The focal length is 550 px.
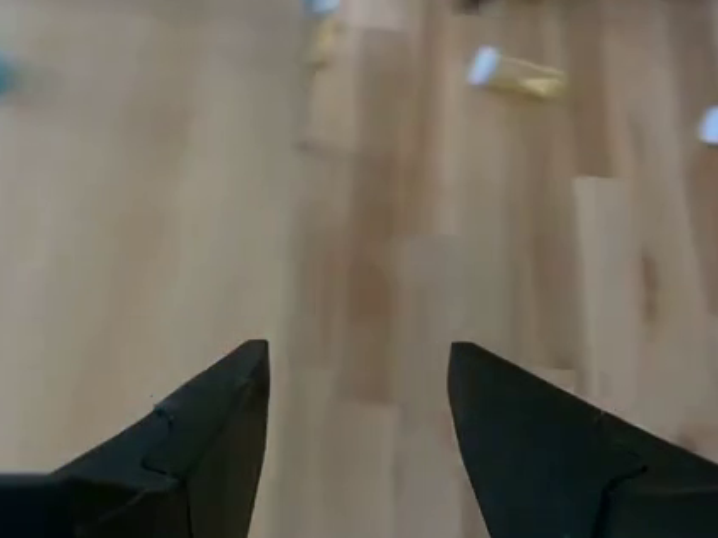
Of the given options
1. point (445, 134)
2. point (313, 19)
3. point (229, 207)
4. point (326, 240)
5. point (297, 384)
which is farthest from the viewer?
point (445, 134)

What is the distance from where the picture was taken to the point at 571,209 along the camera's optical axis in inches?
15.94

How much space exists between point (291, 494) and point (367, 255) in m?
0.161

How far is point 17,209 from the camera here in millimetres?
211

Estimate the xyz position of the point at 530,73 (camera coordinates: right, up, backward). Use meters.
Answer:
(0.128, 0.147, -0.423)

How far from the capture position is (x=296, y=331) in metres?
0.358

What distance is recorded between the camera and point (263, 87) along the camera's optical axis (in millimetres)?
239

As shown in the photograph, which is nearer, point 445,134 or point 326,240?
point 326,240

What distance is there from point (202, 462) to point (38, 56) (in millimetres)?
237

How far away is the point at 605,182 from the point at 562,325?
0.113 metres

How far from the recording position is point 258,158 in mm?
230

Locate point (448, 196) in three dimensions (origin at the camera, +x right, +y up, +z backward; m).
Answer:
(0.063, 0.052, -0.395)

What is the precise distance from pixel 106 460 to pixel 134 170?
0.187 meters

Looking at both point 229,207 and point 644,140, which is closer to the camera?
point 229,207

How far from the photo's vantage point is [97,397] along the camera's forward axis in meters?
0.196

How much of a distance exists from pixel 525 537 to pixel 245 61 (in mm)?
220

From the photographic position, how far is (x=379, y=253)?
378mm

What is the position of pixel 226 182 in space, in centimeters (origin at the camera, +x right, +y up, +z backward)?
(-5.5, 3.6, -22.6)

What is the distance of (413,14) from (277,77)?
233mm

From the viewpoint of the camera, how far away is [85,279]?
8.15 inches

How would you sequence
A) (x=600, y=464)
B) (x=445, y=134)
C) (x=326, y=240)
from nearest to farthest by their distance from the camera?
(x=600, y=464) → (x=326, y=240) → (x=445, y=134)

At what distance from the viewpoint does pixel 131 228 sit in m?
0.216

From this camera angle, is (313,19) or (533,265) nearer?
(313,19)
